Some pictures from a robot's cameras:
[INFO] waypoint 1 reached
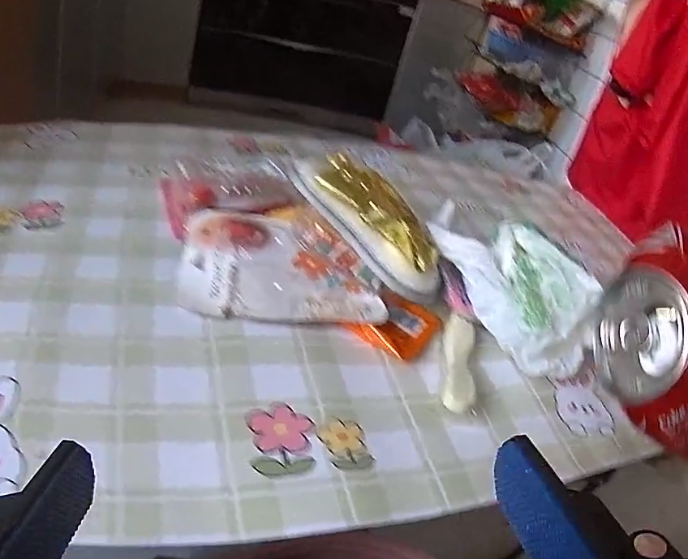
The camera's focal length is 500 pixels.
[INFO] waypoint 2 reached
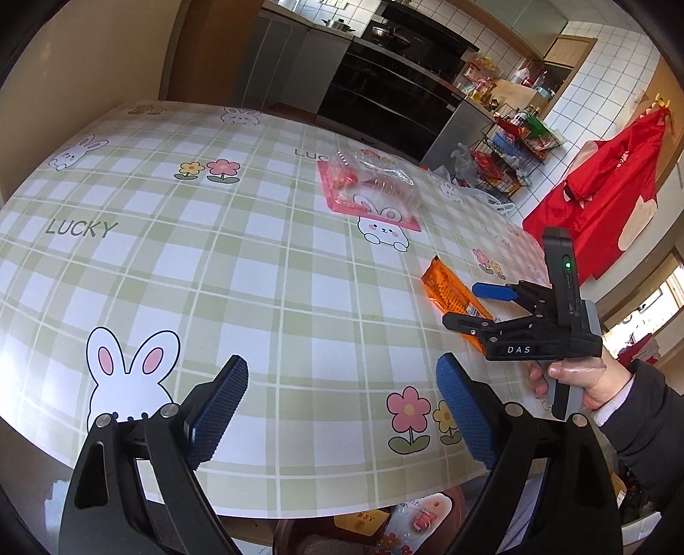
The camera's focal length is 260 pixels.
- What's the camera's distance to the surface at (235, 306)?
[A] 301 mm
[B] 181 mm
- B
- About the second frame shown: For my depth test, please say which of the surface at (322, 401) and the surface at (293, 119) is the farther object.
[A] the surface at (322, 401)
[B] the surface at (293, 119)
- B
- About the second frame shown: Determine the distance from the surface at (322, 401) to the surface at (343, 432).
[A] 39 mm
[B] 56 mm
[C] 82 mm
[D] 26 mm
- D
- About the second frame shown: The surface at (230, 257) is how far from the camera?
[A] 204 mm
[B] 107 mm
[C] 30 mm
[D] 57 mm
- A
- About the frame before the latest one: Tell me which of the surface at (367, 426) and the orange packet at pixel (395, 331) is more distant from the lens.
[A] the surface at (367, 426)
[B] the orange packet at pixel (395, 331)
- B
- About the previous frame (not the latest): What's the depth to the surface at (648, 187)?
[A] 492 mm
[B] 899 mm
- B
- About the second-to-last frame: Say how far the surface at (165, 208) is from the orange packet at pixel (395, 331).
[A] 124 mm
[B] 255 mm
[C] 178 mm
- B
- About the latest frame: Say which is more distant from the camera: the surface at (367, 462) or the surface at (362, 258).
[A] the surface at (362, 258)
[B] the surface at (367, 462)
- A
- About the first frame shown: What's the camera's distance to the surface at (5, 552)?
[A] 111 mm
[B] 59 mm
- B
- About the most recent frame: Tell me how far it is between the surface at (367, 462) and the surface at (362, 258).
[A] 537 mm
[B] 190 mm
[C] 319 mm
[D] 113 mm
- B
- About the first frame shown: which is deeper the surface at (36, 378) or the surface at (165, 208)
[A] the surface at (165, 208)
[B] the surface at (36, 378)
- A
